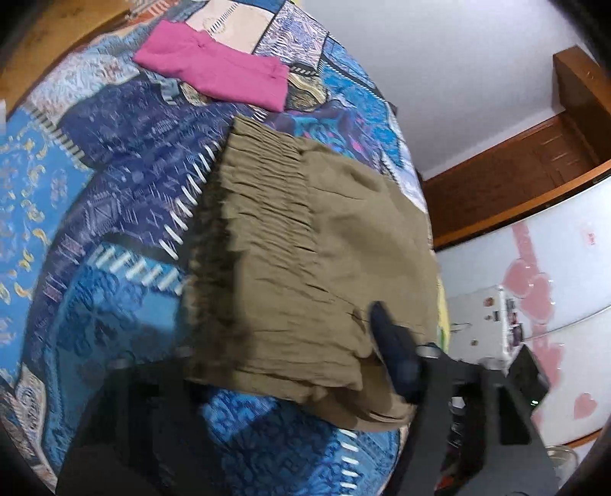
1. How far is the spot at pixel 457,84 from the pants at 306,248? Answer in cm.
Approximately 196.3 cm
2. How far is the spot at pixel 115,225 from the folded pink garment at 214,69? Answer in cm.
Approximately 31.0 cm
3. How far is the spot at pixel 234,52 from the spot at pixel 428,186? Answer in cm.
Approximately 234.9 cm
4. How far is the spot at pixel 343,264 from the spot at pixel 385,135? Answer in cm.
Approximately 45.9 cm
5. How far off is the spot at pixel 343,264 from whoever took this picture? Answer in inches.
Approximately 6.0 in
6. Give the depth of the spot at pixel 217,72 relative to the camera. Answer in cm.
Approximately 26.6 cm
